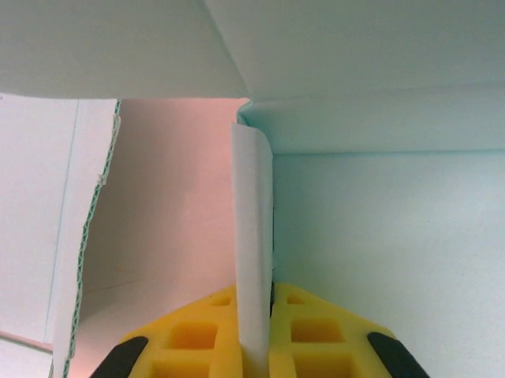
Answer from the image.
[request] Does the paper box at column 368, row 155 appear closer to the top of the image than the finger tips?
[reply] Yes.
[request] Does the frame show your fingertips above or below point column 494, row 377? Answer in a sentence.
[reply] In the frame, the fingertips are above point column 494, row 377.
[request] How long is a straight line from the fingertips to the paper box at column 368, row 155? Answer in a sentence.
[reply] The paper box at column 368, row 155 is 6 cm away.
